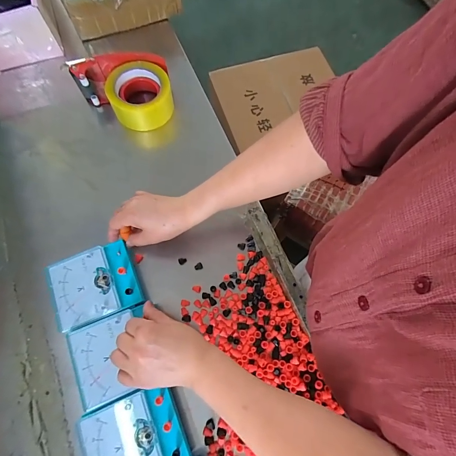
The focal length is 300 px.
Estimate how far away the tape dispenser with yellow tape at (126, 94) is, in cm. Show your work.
Endpoints: (69, 72), (168, 72)
True size: about 17.6 cm
Size in the image = 168 - 69 = 99 px
Distance from the camera = focal length * true size / size in the image = 300 * 17.6 / 99 = 53.3 cm
